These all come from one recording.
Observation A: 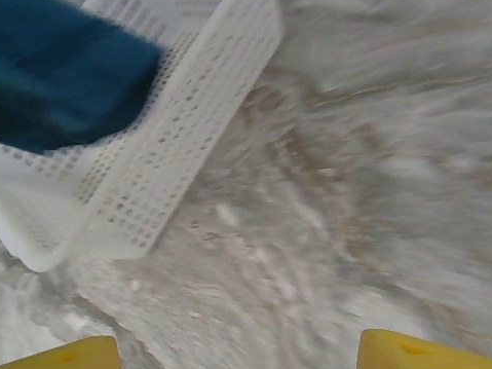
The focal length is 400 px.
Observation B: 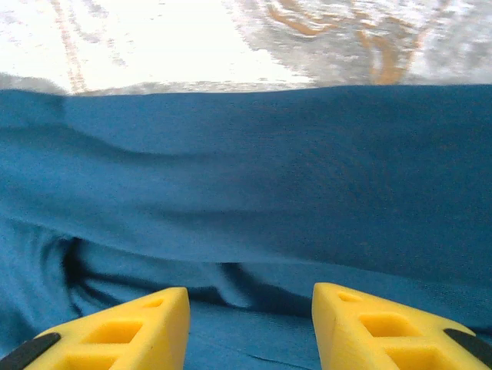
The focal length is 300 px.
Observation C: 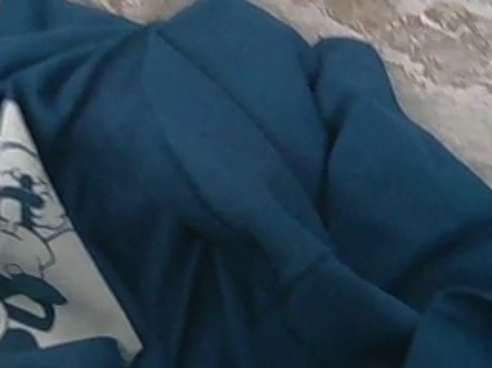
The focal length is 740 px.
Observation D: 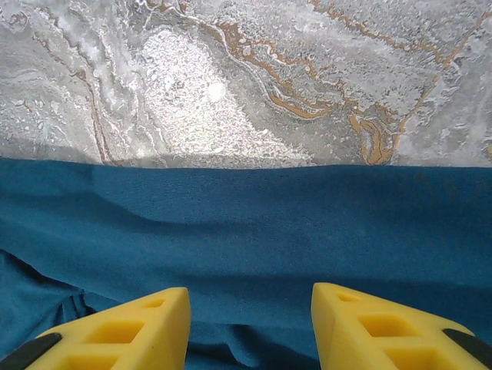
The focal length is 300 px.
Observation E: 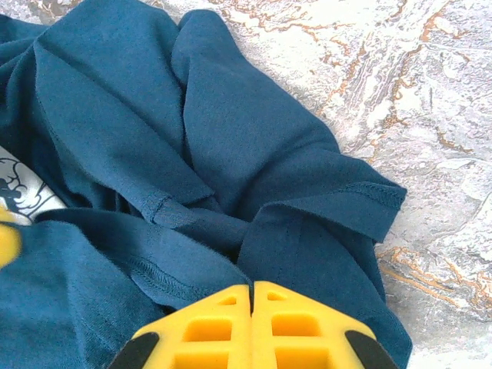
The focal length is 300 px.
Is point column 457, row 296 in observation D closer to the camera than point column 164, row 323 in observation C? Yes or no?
yes
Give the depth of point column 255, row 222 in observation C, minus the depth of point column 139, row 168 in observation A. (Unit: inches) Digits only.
-2.0
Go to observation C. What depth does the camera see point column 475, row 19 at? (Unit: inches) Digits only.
14.5
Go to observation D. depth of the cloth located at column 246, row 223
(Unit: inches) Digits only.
6.3
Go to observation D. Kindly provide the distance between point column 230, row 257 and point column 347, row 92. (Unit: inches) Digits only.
4.1
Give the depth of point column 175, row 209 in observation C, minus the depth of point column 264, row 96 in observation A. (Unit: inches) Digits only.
-4.1
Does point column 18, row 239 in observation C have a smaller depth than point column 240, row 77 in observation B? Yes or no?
no
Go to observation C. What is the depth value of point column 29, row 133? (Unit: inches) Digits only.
12.3
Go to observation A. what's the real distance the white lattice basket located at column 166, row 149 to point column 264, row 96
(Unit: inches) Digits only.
4.8
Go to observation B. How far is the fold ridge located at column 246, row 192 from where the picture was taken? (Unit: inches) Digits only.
5.7
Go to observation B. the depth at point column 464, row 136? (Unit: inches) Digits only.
4.6
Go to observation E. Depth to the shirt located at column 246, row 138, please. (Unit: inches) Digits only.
6.1
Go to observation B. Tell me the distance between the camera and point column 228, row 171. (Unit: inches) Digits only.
5.7
